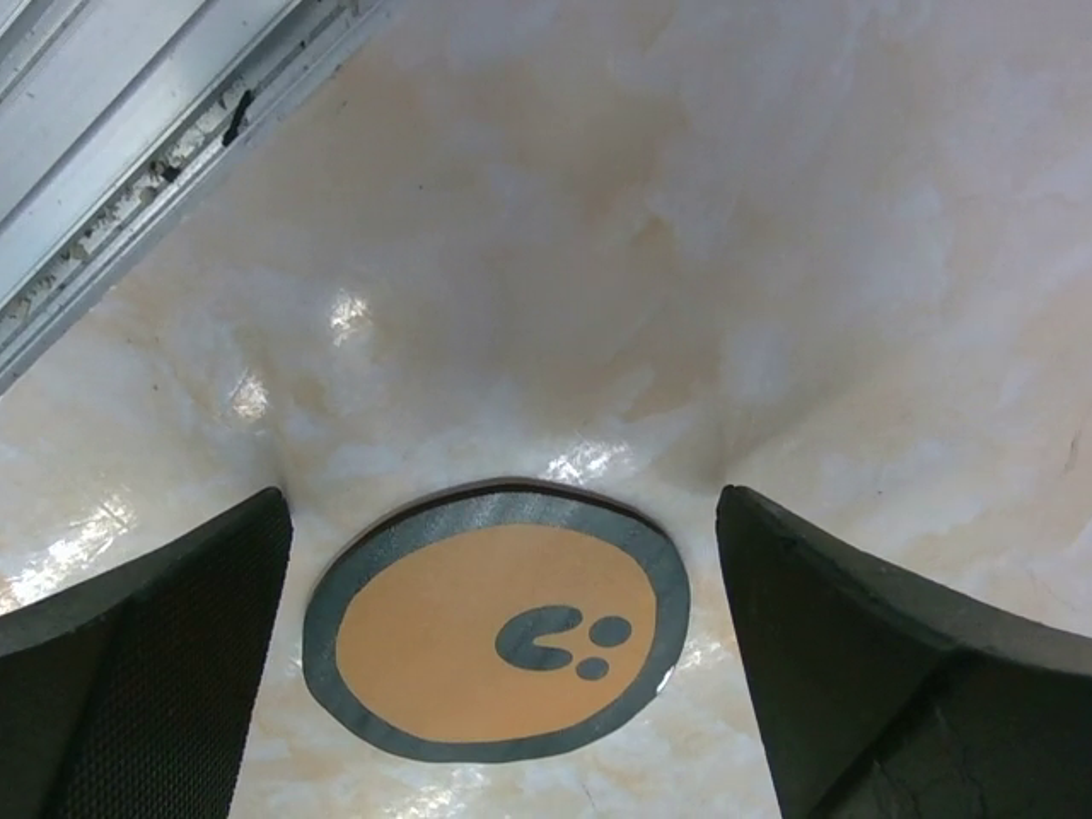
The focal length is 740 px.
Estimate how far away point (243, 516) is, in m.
0.123
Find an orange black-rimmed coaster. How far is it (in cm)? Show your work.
Location: (499, 609)
Edge pixels: (306, 621), (686, 621)
Apparent size = 686 - 306 = 380 px
Actual size: about 8.7 cm
Distance from the camera = focal length * actual size / apparent size = 740 * 8.7 / 380 = 16.9 cm
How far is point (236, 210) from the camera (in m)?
0.125
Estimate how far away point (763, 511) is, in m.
0.128
